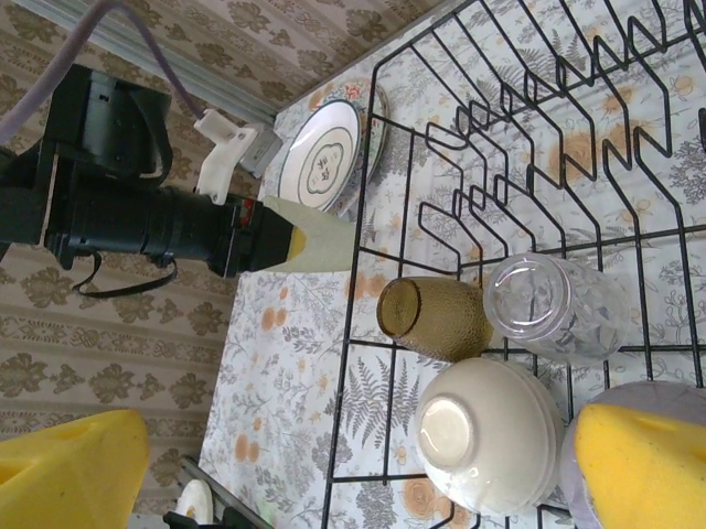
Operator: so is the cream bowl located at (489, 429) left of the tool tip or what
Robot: No.
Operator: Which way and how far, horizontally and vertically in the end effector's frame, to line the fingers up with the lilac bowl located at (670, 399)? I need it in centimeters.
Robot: Right by 16.4 cm and down by 8.7 cm.
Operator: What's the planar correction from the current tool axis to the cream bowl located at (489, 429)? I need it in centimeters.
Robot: Right by 8.8 cm and down by 14.6 cm.
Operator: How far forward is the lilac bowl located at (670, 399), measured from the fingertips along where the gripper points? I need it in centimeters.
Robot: 10.1 cm.
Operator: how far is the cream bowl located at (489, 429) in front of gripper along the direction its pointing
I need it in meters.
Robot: 0.140 m.
